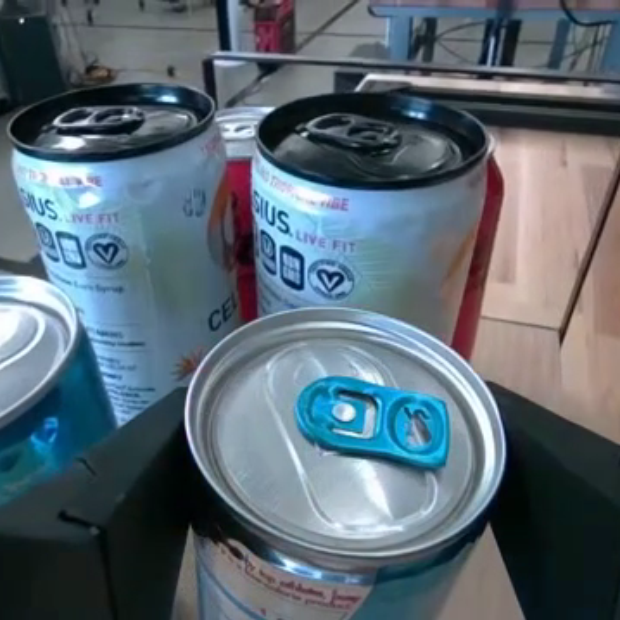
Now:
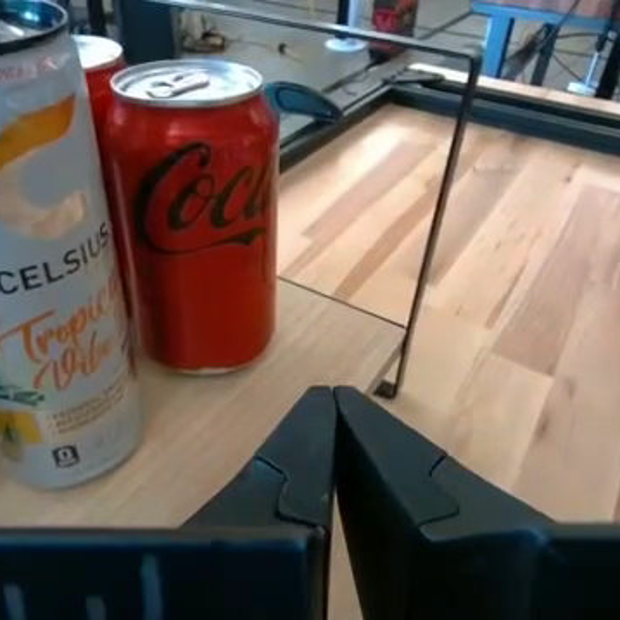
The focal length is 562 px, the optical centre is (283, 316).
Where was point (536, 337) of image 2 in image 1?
out of view
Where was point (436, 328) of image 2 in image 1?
[538, 323]
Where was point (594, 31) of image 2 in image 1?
[484, 20]
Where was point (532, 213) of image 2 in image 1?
[553, 199]
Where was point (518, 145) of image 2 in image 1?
[505, 138]
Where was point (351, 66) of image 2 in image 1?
[243, 79]
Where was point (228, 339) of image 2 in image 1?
hidden
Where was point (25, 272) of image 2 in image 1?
hidden
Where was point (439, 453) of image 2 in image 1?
on the gripper
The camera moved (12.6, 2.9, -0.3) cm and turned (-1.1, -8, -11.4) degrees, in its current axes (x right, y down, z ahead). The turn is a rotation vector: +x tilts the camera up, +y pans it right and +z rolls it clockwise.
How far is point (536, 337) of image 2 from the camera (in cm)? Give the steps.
Match in image 1: out of view, so can't triangulate
Depth by eye ~ 35.5 cm
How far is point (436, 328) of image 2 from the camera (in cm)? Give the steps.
Match in image 1: (538, 323)
Lens distortion: small
Without the rotation = (538, 323) rotated by (1.1, 8, 11.4) degrees = (633, 375)
Parallax in x = 633 - 436 = 197 px
Pixels from centre = 633 - 283 = 350 px
Depth = (focal length * move right - pixels from centre * move ahead) / parallax = (562 * 12.6 - 350 * (-0.3)) / 197 = (7081.2 - (-105)) / 197 = 7186.2 / 197 = 36.5 cm
